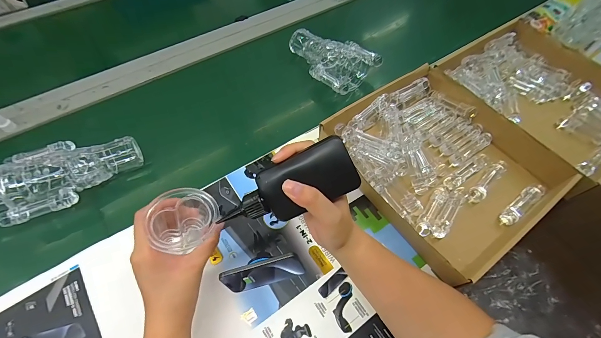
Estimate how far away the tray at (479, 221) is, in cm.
46.9
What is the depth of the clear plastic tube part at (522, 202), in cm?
44.0
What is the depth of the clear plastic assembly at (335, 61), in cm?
60.2
